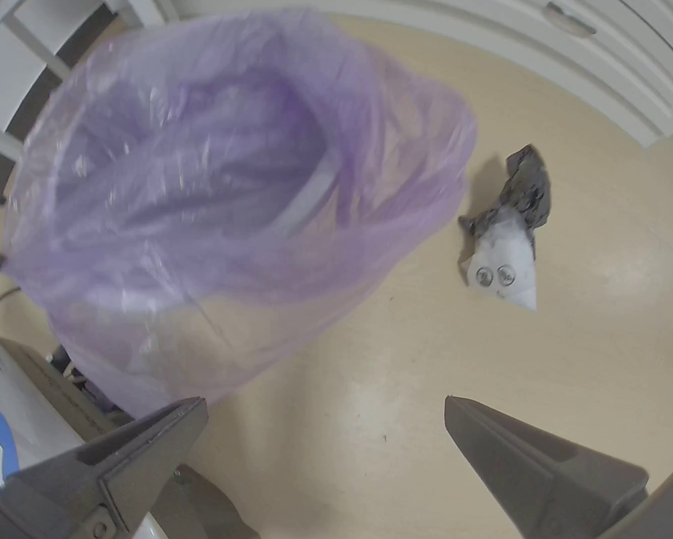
> How far apart, point to point, are pixel (506, 255) and pixel (489, 387)? Measure in inches. No need to be exact.
7
> distance pixel (538, 342) and pixel (248, 503)
Measure in inches. No need to be exact.
20
> What's the straight distance from pixel (533, 380) over to pixel (532, 344)? Measure in inches. No need to be exact.
2
> depth from camera for pixel (481, 211)
Measure in inches. No need to be exact.
14
> How far into the scene is pixel (538, 342), counting from the camera? Measure in inches. No need to be exact.
13
